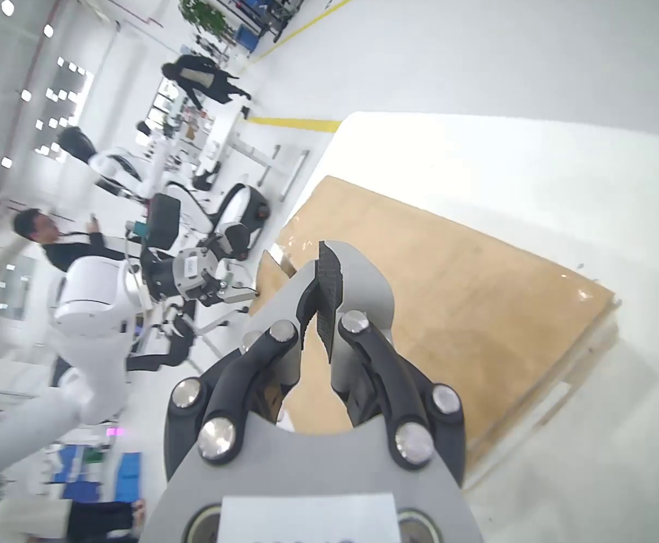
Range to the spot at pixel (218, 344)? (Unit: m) 2.29
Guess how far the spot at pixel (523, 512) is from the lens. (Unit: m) 0.23
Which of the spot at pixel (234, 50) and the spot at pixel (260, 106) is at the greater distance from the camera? spot at pixel (234, 50)
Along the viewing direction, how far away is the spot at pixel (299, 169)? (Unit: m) 2.13
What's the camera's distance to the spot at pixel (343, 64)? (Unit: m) 2.09
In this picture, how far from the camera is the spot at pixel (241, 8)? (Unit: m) 4.21
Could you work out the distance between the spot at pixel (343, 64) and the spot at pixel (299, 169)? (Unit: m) 0.98
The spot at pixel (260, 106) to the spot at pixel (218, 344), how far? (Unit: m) 3.33
